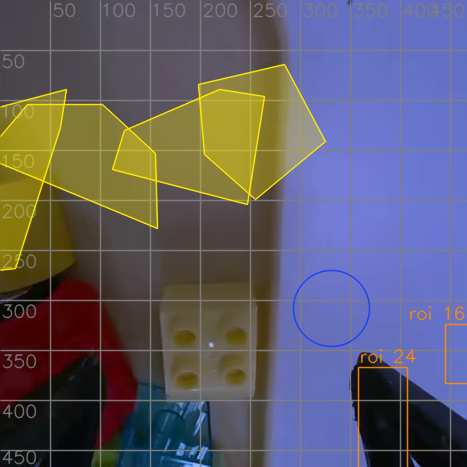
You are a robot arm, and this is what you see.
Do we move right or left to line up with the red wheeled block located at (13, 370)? left
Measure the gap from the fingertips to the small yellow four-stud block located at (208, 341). 1.4 inches
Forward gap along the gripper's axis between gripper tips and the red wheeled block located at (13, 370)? 0.6 inches
